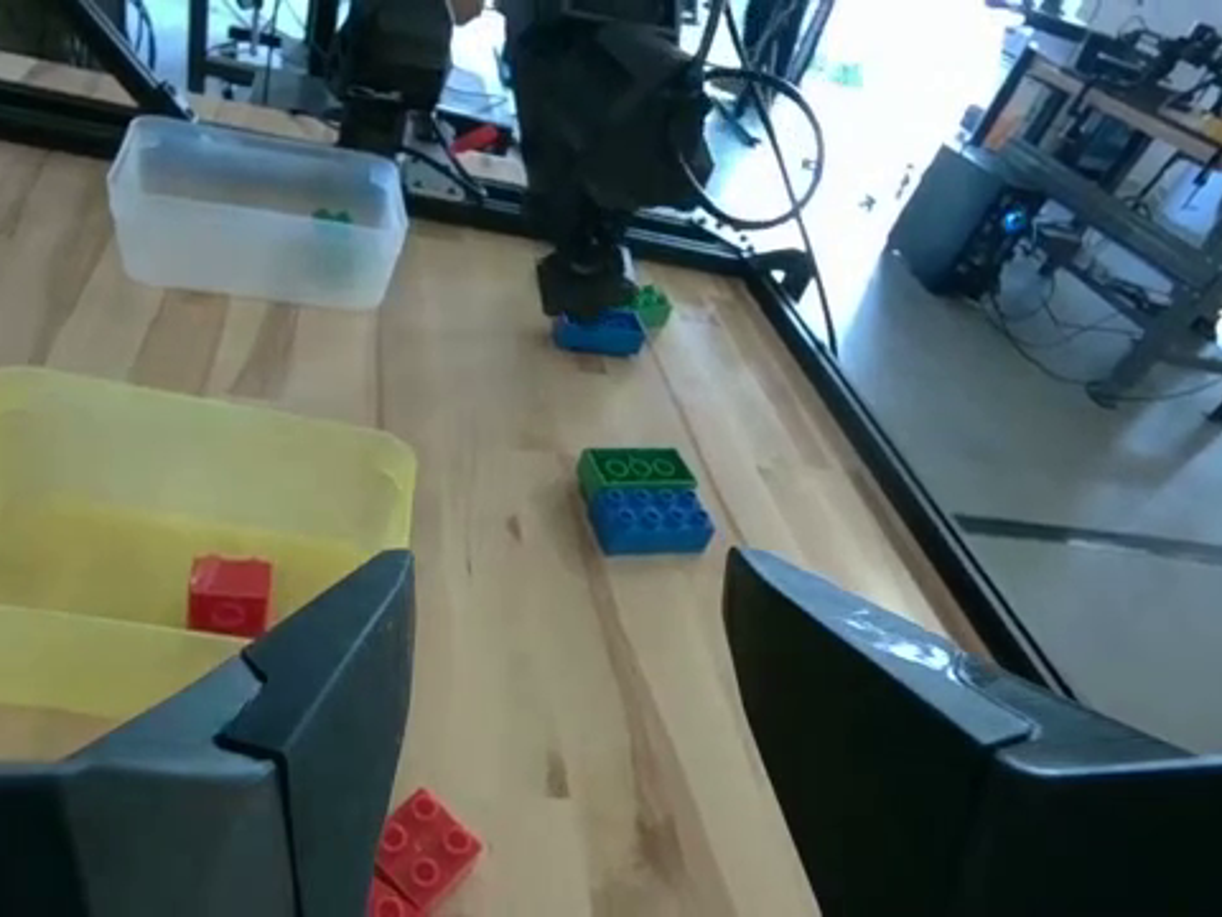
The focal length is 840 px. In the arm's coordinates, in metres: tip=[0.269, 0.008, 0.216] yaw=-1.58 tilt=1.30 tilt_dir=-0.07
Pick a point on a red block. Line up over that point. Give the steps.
Red block: pixel (230, 584)
Going straight down, the gripper lands: below the image
Offset right in the image ~ -0.084 m
Offset up in the image ~ 0.161 m
Image right, in the arm's axes = (cos(yaw), sin(yaw)) = (cos(-1.58), sin(-1.58)) = (-0.009, -1.000)
Image up, in the arm's axes = (-sin(yaw), cos(yaw)) = (1.000, -0.009)
Move = offset right * image right + offset up * image up = -0.084 * (-0.009, -1.000) + 0.161 * (1.000, -0.009) = (0.162, 0.083) m
New position = tip + move = (0.269, 0.008) + (0.162, 0.083) = (0.431, 0.091) m
Distance to move = sqrt(0.162**2 + 0.083**2) = 0.182 m
Lined up already (within 0.02 m)? 0.182 >= 0.02, so no
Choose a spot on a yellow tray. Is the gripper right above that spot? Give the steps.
Yellow tray: pixel (85, 480)
Going straight down, the gripper lands: below the image
Offset right in the image ~ -0.165 m
Offset up in the image ~ 0.220 m
Image right, in the arm's axes = (cos(yaw), sin(yaw)) = (cos(-1.58), sin(-1.58)) = (-0.009, -1.000)
Image up, in the arm's axes = (-sin(yaw), cos(yaw)) = (1.000, -0.009)
Move = offset right * image right + offset up * image up = -0.165 * (-0.009, -1.000) + 0.220 * (1.000, -0.009) = (0.221, 0.163) m
New position = tip + move = (0.269, 0.008) + (0.221, 0.163) = (0.490, 0.171) m
Distance to move = sqrt(0.221**2 + 0.163**2) = 0.275 m
Lined up (within 0.02 m)? 0.275 >= 0.02, so no
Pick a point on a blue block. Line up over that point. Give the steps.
Blue block: pixel (645, 520)
Going straight down, the gripper lands: below the image
Offset right in the image ~ 0.109 m
Offset up in the image ~ 0.265 m
Image right, in the arm's axes = (cos(yaw), sin(yaw)) = (cos(-1.58), sin(-1.58)) = (-0.009, -1.000)
Image up, in the arm's axes = (-sin(yaw), cos(yaw)) = (1.000, -0.009)
Move = offset right * image right + offset up * image up = 0.109 * (-0.009, -1.000) + 0.265 * (1.000, -0.009) = (0.264, -0.111) m
New position = tip + move = (0.269, 0.008) + (0.264, -0.111) = (0.533, -0.103) m
Distance to move = sqrt(0.264**2 + (-0.111)**2) = 0.286 m
Lined up already (within 0.02 m)? 0.286 >= 0.02, so no
